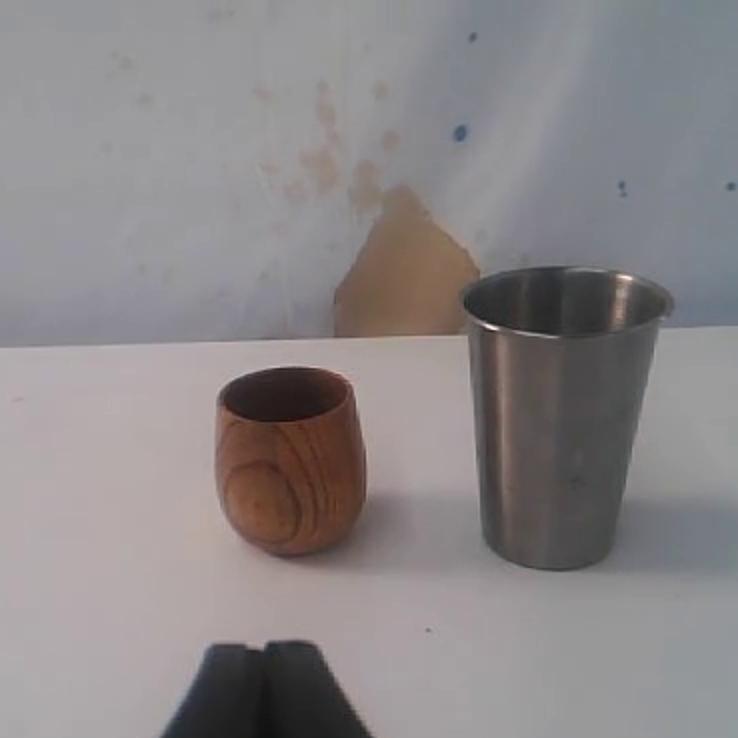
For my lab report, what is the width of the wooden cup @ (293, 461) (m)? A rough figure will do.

I'd say 0.07 m.

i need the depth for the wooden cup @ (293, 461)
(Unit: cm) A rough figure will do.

Approximately 43 cm.

